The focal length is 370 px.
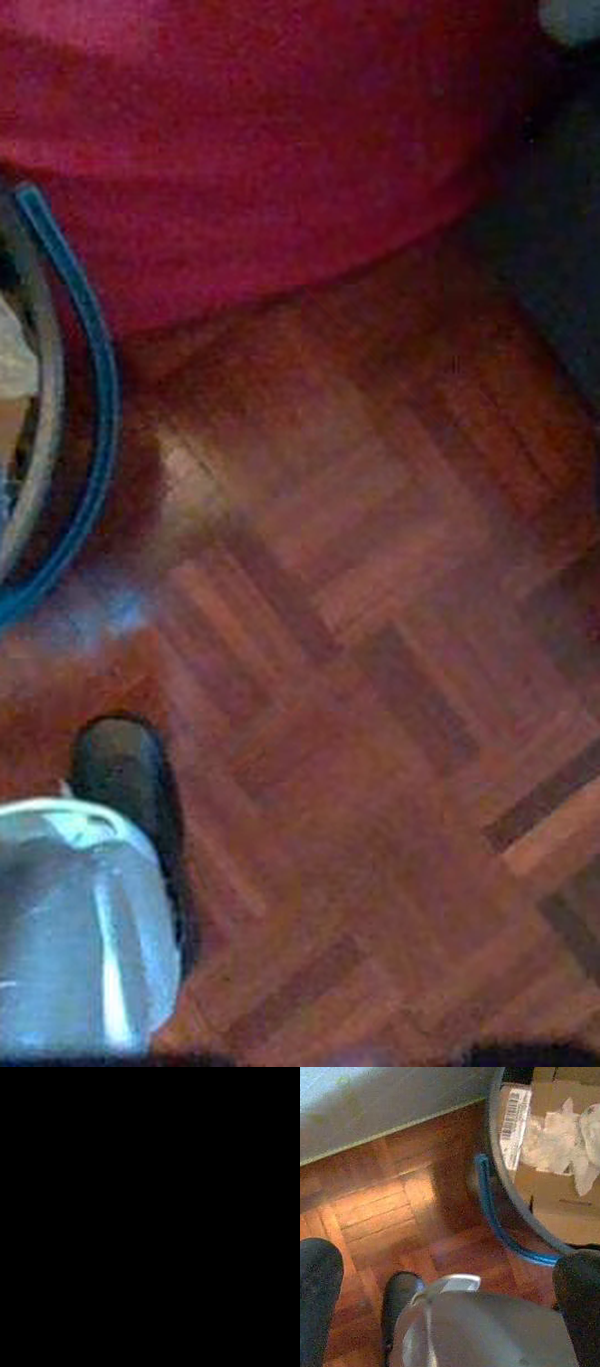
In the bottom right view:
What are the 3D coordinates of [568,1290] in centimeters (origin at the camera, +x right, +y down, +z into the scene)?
(3.1, 1.9, 9.7)

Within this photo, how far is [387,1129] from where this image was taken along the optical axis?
0.563m

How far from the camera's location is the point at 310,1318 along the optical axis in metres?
0.069

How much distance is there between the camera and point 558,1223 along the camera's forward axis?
43.4cm

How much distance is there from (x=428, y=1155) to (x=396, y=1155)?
2.00 inches

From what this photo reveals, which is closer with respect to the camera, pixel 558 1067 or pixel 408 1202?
pixel 558 1067

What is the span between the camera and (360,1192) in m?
0.590

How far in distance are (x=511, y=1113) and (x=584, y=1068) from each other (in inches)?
3.88

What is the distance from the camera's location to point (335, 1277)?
0.296 feet

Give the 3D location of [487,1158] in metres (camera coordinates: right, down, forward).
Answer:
(0.034, -0.055, 0.354)

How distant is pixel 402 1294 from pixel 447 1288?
0.265m

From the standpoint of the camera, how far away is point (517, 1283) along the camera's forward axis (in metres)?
0.612

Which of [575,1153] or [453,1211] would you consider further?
[453,1211]

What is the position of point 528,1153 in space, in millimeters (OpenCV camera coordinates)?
(94, -76, 458)

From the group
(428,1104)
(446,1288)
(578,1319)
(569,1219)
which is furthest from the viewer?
(428,1104)

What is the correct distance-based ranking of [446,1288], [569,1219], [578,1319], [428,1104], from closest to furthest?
[578,1319] < [446,1288] < [569,1219] < [428,1104]

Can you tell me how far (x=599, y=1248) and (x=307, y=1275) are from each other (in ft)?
1.327

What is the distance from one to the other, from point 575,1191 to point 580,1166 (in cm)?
3.2

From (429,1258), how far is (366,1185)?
159mm

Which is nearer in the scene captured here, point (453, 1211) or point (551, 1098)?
point (551, 1098)

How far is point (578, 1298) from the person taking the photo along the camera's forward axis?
91 millimetres

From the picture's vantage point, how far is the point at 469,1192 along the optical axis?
60.0cm

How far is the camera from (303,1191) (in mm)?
578
